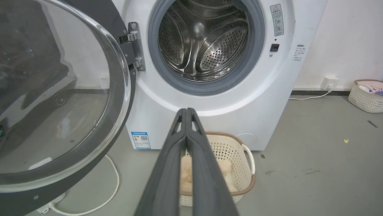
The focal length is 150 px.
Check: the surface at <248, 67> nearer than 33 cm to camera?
no
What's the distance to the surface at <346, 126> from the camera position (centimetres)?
83.5 cm
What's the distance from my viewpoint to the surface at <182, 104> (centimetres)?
54.9 cm
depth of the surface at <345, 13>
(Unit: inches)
31.6 in
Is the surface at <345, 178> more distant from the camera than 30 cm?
yes
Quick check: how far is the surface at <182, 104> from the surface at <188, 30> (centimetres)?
40.5 cm
